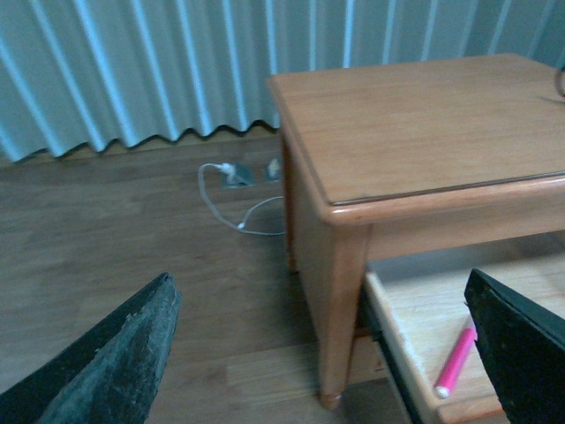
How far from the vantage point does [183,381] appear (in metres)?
0.737

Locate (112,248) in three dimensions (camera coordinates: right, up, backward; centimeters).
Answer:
(-51.3, -9.5, -106.2)

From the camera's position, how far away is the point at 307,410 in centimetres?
67.9

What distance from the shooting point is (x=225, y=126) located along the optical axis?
1.640m

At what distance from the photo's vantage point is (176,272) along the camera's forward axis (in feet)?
3.201

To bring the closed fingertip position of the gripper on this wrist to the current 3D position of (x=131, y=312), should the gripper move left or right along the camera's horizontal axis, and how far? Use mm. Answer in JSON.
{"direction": "left", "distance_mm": 43}

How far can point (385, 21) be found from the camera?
1360 millimetres

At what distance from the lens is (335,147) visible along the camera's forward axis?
417 millimetres

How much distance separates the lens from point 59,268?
1.004 m

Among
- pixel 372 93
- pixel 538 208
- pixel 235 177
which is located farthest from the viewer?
pixel 235 177

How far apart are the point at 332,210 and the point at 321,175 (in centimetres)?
5.5

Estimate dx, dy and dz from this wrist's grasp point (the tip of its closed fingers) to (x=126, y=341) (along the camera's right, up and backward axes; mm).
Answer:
(-42, -5, 26)

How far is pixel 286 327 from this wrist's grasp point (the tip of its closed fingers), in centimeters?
76.2

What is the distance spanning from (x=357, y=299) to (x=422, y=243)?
108mm

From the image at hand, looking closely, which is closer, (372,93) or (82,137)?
(372,93)

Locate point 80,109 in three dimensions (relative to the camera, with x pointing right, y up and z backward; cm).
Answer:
(-78.7, 41.9, -136.4)

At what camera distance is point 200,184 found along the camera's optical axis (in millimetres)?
1318

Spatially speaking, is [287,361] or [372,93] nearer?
[372,93]

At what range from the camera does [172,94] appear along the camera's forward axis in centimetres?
143.3

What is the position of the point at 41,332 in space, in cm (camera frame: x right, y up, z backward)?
(-58.0, -27.9, -84.3)

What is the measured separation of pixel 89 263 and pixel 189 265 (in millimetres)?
298

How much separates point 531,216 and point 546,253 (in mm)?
209

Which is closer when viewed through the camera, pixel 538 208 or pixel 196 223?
pixel 538 208

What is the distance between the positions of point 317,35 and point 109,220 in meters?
1.031

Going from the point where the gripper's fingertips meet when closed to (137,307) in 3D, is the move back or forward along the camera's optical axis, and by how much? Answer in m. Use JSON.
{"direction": "back", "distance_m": 0.020}

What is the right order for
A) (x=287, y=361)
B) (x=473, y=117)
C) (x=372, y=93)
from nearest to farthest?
1. (x=473, y=117)
2. (x=372, y=93)
3. (x=287, y=361)

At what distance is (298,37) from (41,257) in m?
1.180
